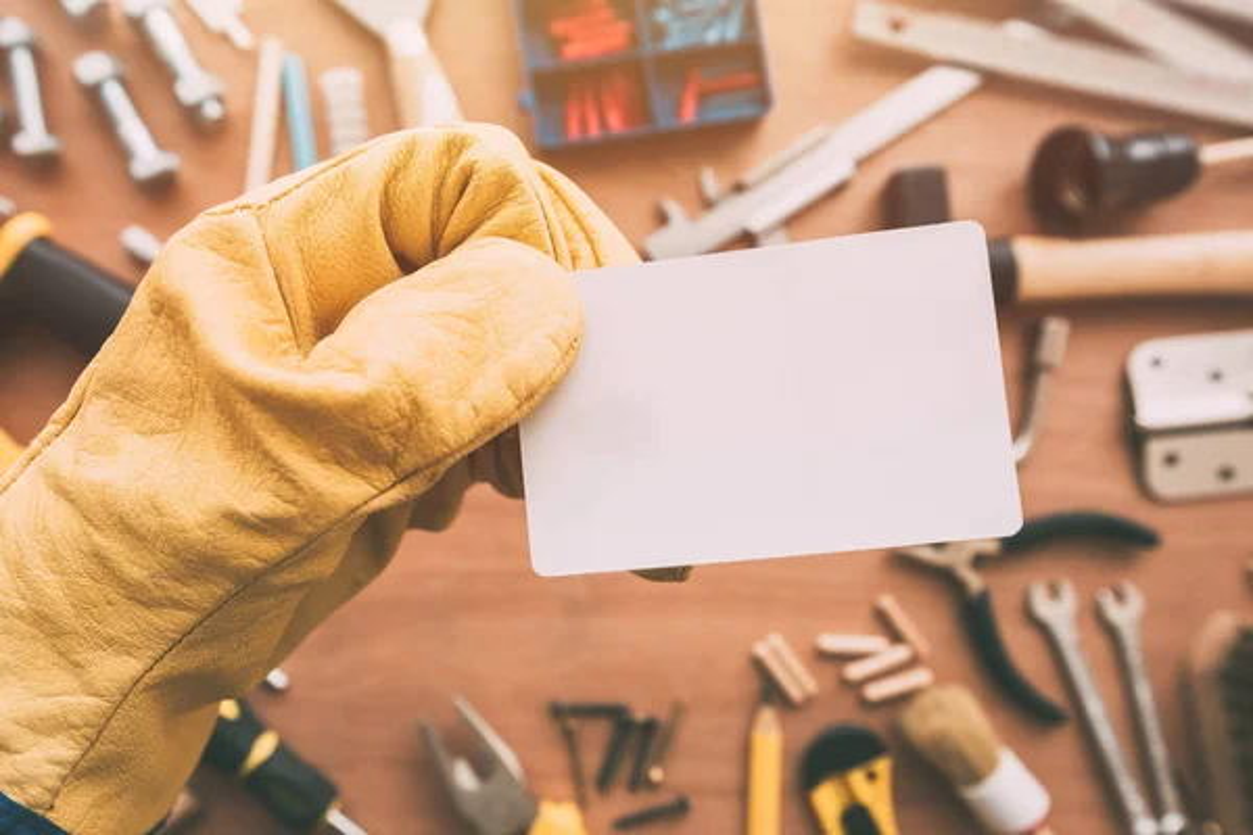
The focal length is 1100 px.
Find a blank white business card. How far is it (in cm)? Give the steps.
Position in the image: (777, 408)
Edge pixels: (523, 466), (999, 358)
Span in the image = √((999 - 523)² + (466 - 358)²) = 488 px
Real span ≈ 9.5 cm
Distance = focal length · real span / span in the image = 1100 · 9.5 / 488 = 21.4 cm
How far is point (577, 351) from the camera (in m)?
0.212
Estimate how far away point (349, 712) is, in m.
0.318
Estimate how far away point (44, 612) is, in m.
0.217
